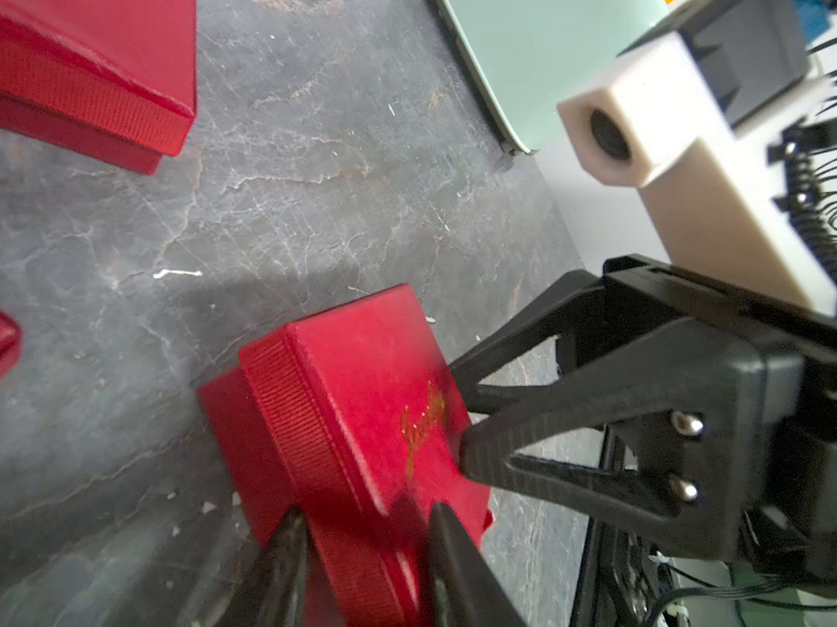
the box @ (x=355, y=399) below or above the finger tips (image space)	above
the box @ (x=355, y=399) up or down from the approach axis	up
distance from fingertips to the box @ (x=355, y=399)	0.027 m
